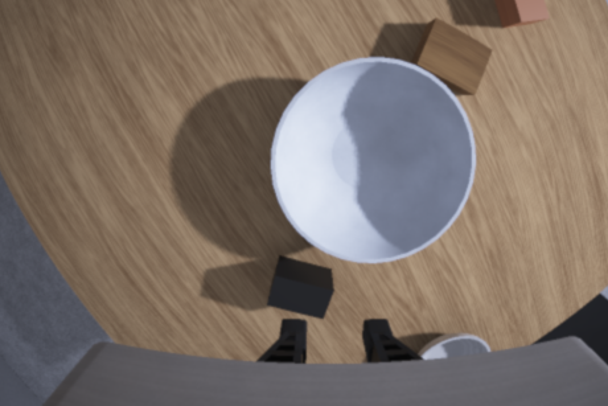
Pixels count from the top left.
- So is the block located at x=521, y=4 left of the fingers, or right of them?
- right
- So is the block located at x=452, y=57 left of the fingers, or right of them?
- right
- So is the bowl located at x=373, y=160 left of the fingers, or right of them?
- right
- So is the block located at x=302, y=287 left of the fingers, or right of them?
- left
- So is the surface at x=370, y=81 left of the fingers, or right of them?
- right
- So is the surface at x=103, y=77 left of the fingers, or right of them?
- left
